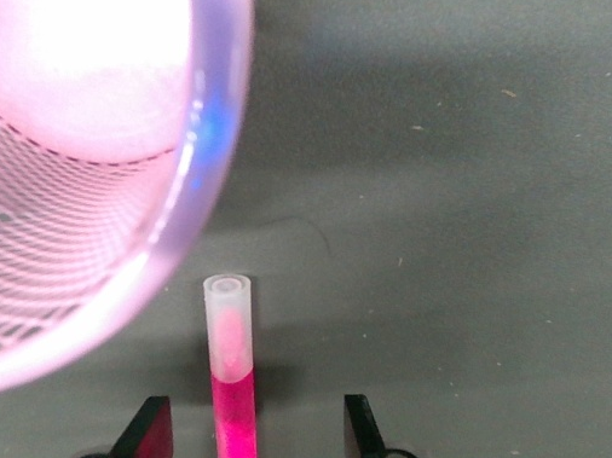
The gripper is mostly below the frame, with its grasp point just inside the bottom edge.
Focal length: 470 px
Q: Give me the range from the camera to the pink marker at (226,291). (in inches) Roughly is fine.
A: 6
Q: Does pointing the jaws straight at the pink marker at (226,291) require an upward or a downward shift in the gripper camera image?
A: up
